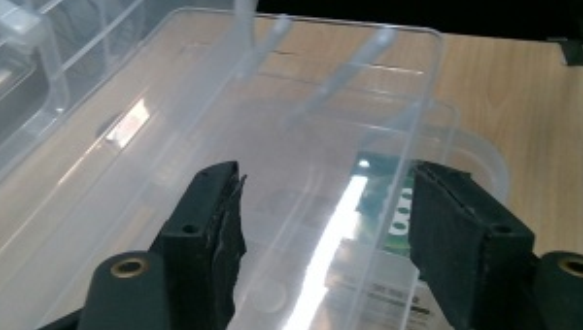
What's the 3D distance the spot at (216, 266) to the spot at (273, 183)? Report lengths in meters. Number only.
0.310
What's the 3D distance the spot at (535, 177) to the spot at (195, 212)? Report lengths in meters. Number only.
0.356
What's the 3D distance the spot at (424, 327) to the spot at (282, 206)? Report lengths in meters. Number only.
0.151
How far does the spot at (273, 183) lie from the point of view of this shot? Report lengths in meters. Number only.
0.388
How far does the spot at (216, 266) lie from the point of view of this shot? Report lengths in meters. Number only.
0.077
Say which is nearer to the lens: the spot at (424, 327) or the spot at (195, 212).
spot at (195, 212)
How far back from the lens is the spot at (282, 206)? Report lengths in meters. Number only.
0.368
